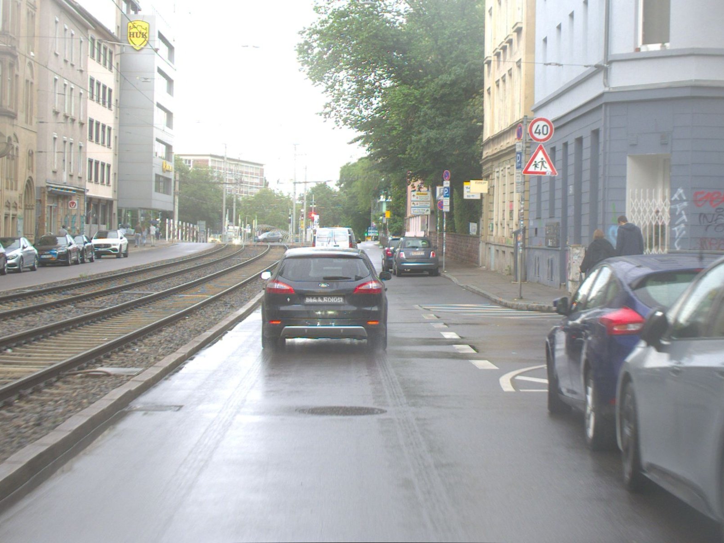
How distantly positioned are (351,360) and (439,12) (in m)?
54.2

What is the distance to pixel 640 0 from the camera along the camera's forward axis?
34.3 m

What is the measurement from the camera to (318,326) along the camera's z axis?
2100cm

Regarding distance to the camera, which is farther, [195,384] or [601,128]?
[601,128]

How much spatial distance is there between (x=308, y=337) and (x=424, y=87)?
56.5m

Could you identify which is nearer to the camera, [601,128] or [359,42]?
[601,128]

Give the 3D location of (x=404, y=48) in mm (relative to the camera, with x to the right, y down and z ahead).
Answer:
(2093, -10815, 75635)

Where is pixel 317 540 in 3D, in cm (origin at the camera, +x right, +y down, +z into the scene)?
(-24, 142, 825)

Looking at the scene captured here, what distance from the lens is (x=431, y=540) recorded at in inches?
325

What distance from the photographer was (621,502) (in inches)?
375

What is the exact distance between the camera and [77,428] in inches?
488

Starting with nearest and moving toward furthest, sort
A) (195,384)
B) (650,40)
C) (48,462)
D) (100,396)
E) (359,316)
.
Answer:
(48,462)
(100,396)
(195,384)
(359,316)
(650,40)

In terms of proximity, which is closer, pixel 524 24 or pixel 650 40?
pixel 650 40

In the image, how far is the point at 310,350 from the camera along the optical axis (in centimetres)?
2110

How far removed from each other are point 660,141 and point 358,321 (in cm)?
1473

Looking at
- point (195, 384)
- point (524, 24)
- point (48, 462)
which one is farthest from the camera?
point (524, 24)

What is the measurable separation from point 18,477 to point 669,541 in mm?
4055

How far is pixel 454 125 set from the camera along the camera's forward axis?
6716 centimetres

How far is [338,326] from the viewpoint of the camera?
828 inches

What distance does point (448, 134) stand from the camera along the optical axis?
66668 millimetres

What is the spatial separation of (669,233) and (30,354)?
58.4 feet

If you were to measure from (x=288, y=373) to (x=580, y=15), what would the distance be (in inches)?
912

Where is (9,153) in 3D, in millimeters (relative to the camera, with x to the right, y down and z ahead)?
(-16607, -5514, 72953)
